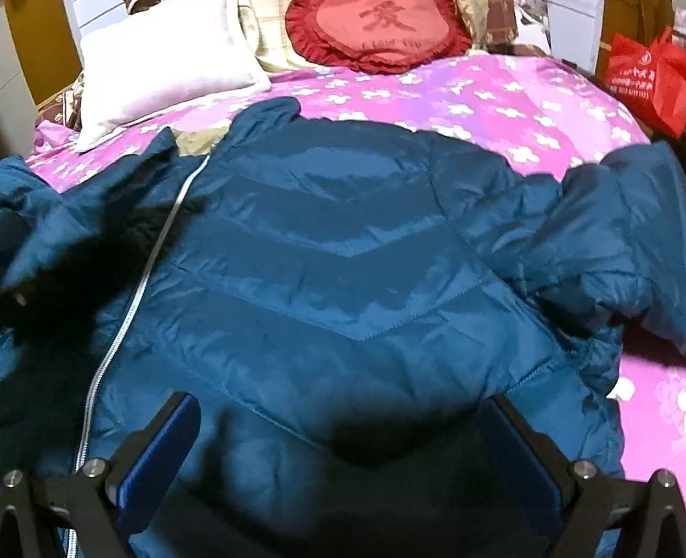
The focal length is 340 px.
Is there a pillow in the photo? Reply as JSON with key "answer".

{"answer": "yes"}

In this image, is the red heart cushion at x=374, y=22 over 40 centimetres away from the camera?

yes

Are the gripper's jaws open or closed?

Open

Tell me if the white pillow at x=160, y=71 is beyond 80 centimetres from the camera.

no

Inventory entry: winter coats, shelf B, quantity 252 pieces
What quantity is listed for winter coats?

252 pieces

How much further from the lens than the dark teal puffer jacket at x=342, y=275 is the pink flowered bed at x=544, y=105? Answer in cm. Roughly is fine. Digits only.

25

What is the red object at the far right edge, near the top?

It is a red bag with white printing on it.

